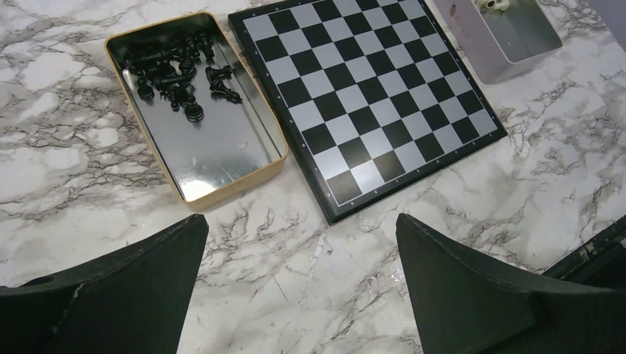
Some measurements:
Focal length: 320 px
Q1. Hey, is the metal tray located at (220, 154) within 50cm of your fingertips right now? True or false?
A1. true

